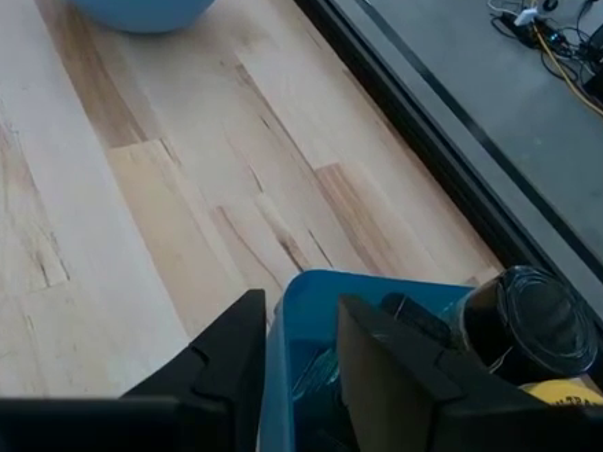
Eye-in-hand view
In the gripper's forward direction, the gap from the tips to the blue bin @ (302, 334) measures 8.3cm.
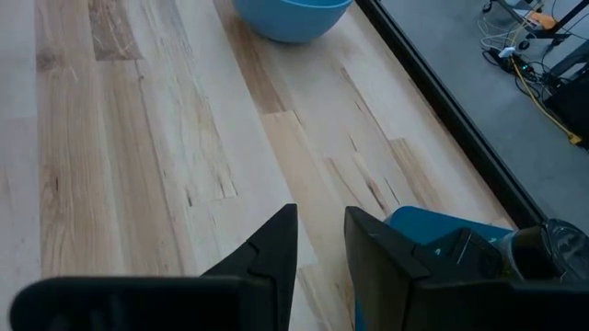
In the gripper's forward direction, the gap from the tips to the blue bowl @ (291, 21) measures 24.5cm.
